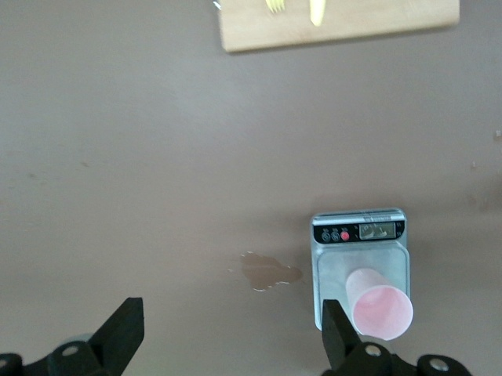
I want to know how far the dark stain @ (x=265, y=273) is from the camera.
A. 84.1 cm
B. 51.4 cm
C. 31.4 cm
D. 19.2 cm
B.
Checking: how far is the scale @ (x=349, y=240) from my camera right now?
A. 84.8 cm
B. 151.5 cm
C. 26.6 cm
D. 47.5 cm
D.
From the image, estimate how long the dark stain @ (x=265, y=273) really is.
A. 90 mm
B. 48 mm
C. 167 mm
A.
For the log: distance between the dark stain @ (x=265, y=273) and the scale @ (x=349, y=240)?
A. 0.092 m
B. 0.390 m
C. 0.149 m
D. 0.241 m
C.
